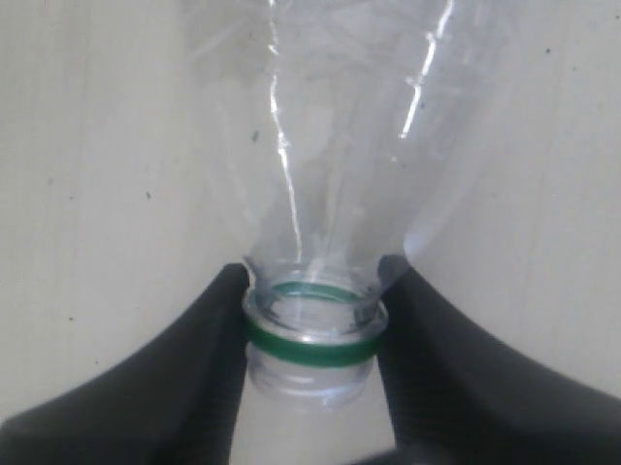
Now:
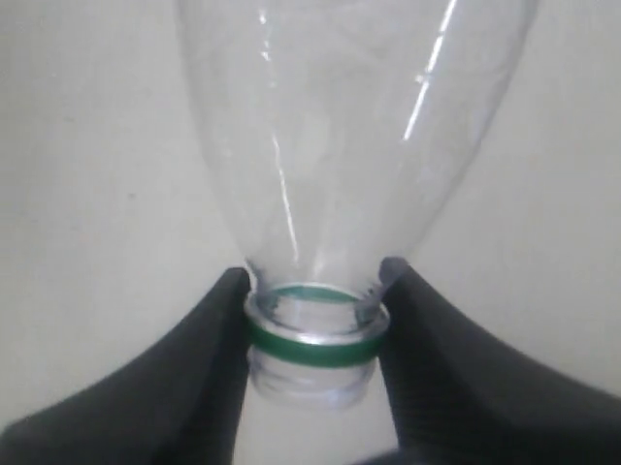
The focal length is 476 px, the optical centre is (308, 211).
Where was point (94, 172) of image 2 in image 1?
[158, 80]
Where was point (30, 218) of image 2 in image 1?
[51, 168]
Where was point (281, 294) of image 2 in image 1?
moved
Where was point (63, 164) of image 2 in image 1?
[101, 65]
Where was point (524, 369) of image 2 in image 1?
on the gripper
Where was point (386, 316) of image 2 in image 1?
moved
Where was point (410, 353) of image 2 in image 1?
on the gripper
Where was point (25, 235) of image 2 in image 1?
[46, 199]
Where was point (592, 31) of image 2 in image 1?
out of view
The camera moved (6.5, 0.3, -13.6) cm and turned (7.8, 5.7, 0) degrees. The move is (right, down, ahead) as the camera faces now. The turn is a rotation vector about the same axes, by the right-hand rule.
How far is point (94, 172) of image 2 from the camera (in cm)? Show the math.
Match in image 1: (158, 80)
Lens distortion: small
With the camera's turn undone = (158, 80) rotated by (-7.8, -5.7, 0) degrees = (109, 144)
Shift in y = 144 − 172 = -28 px
Pixels from centre = 144 − 211 = -67 px
Depth = (focal length × move down − pixels from centre × move ahead) / shift = (476 × 0.3 − (-67) × (-13.6)) / (-28) = (142.8 − 911.2) / (-28) = -768.4 / (-28) = 27.4 cm
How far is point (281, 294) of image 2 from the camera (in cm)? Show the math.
Match in image 1: it moved, so can't triangulate
Depth by eye ≈ 11.1 cm
